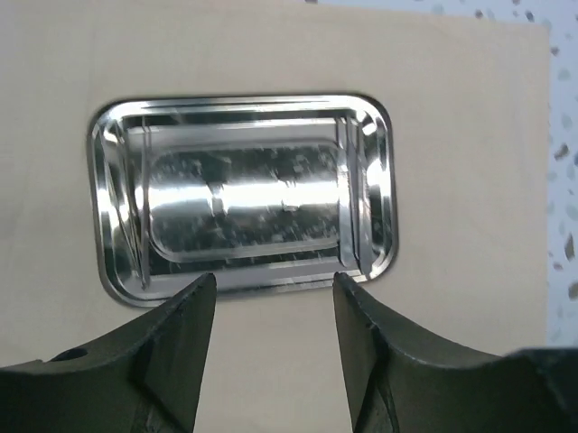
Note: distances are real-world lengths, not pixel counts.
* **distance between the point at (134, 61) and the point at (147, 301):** 193 millimetres
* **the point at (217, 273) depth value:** 292 millimetres
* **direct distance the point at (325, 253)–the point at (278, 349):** 92 millimetres
